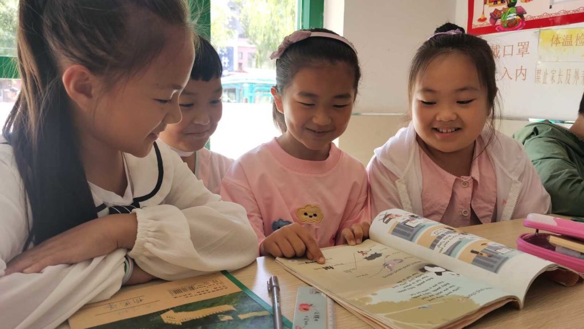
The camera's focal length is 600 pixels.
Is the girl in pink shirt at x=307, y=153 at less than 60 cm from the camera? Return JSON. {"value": false}
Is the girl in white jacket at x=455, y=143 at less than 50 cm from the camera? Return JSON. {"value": false}
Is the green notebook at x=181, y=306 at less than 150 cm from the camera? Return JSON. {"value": true}
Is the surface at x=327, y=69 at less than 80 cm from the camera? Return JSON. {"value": false}
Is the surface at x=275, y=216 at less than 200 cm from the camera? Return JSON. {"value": true}
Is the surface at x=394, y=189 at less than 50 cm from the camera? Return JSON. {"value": false}
